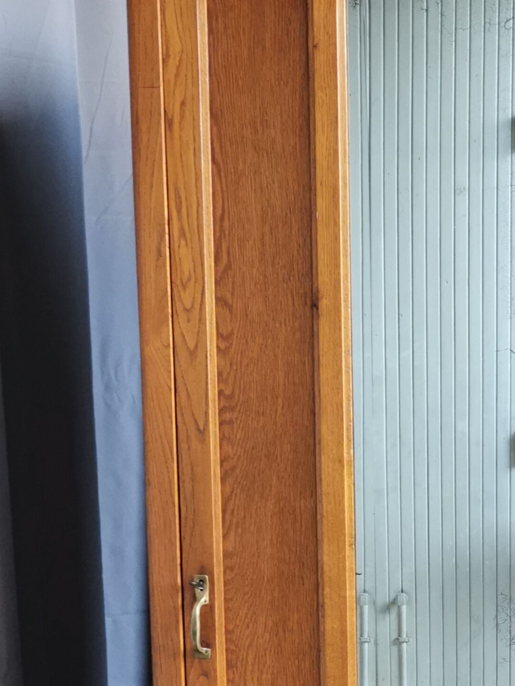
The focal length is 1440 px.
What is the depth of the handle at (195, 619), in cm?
190.8
